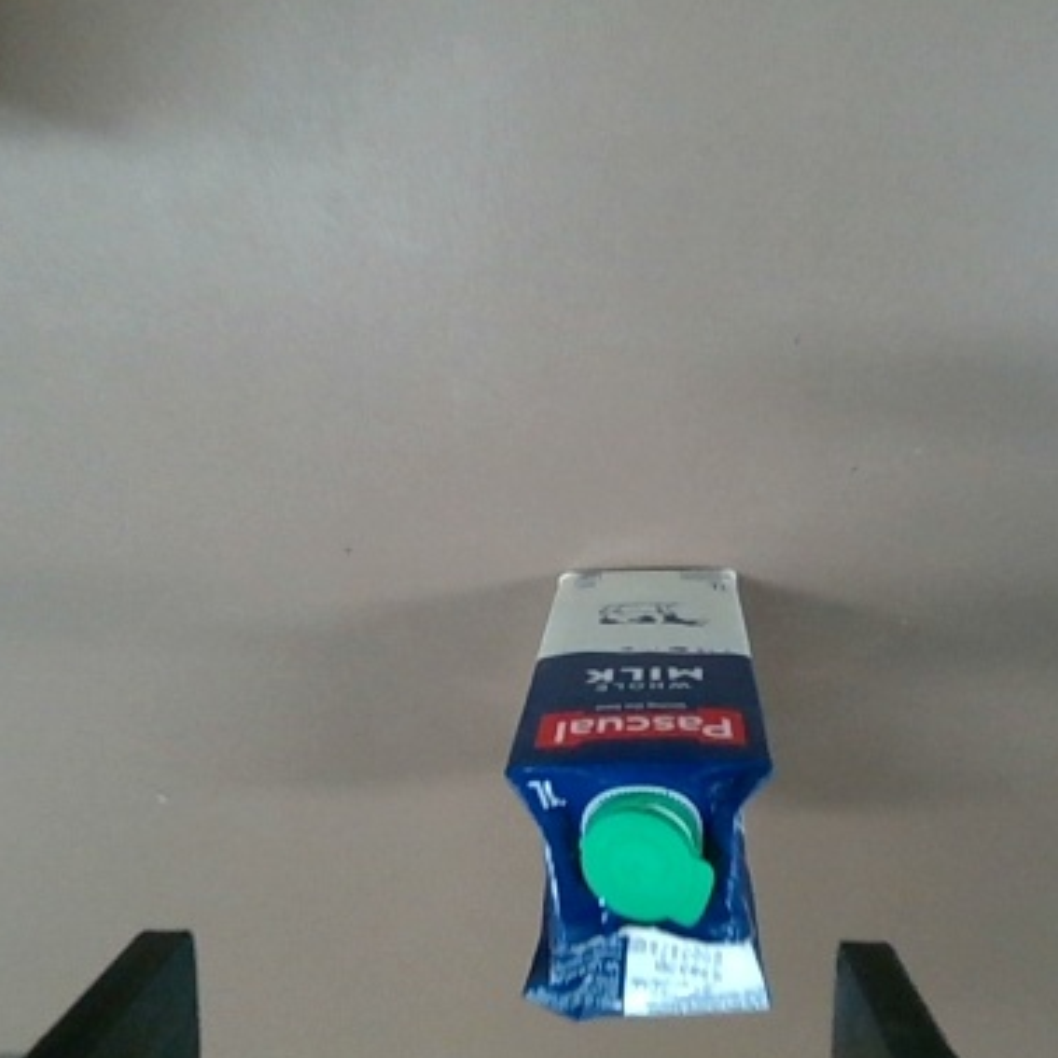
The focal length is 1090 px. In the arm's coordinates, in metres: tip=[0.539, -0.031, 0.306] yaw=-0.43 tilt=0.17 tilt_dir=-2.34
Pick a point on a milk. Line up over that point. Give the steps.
Milk: at (639, 793)
Where the gripper would land: (601, 557)
Gap right in the picture ≈ 0.018 m
Gap up in the picture ≈ -0.022 m
Picture right, in the arm's axes = (cos(yaw), sin(yaw)) = (cos(-0.43), sin(-0.43)) = (0.909, -0.417)
Picture up, in the arm's axes = (-sin(yaw), cos(yaw)) = (0.417, 0.909)
Move = gap right × picture right + gap up × picture up = 0.018 × (0.909, -0.417) + (-0.022) × (0.417, 0.909) = (0.007, -0.028) m
Target = tip + move = (0.539, -0.031) + (0.007, -0.028) = (0.546, -0.059) m
Distance to move = √(0.007² + (-0.028)²) = 0.029 m
Lined up before moving (within 0.02 m)? 0.029 ≥ 0.02, so no
